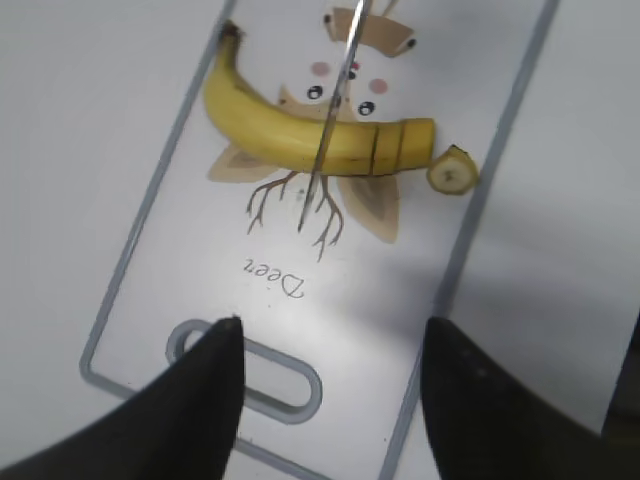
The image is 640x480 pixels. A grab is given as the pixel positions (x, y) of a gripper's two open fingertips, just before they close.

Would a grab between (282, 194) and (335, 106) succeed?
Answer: Yes

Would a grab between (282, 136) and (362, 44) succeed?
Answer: No

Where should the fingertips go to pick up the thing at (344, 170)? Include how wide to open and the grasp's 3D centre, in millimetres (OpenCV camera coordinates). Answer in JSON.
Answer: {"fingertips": [[288, 191], [337, 110]], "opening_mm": 63, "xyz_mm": [-5, -48, 325]}

